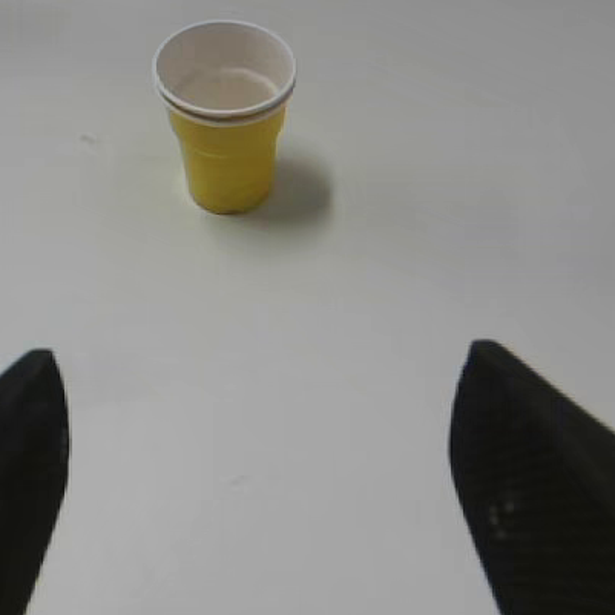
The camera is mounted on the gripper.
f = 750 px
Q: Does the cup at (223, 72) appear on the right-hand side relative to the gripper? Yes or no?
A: No
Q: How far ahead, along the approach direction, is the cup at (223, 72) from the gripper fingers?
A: 30.4 centimeters
